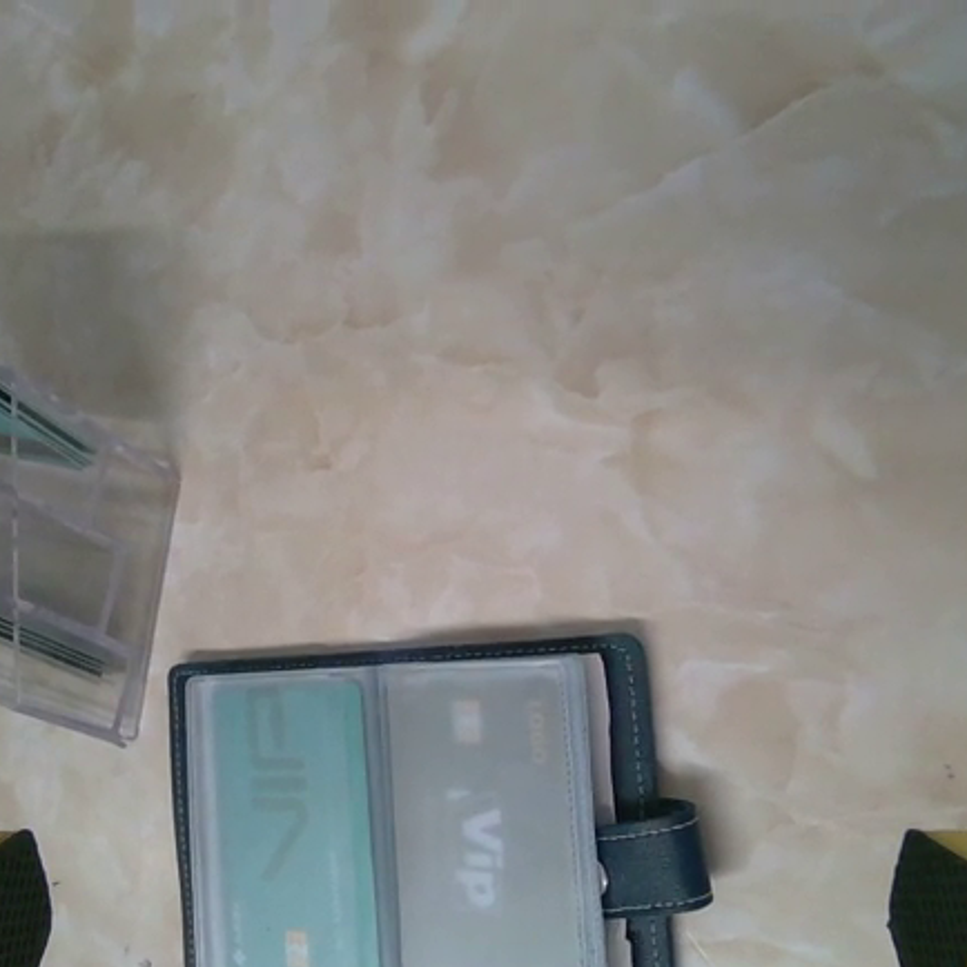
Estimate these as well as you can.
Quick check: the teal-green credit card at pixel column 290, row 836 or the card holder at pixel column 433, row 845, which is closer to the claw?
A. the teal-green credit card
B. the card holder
B
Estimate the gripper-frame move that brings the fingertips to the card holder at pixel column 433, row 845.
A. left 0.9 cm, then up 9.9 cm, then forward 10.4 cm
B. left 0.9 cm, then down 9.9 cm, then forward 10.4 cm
B
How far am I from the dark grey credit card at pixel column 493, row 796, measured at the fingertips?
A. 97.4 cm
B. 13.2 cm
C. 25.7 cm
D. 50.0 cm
B
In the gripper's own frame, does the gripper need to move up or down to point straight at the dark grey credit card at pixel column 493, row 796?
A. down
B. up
A
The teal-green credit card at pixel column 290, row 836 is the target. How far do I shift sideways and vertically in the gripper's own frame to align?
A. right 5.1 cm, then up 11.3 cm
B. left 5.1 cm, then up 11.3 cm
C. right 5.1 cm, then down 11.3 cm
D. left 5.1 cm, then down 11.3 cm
D
